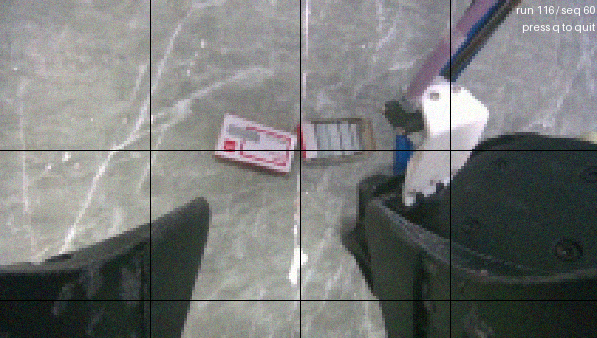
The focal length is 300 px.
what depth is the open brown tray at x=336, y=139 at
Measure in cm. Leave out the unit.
31.2
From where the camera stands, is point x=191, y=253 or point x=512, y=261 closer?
point x=512, y=261
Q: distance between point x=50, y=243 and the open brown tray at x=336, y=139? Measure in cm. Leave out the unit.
25.6
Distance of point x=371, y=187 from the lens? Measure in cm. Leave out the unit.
20.5
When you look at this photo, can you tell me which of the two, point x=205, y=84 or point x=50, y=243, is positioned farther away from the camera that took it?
point x=205, y=84
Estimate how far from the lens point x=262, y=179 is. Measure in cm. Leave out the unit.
28.7
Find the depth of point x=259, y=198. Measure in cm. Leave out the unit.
28.5
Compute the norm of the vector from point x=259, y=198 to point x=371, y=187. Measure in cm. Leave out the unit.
11.7
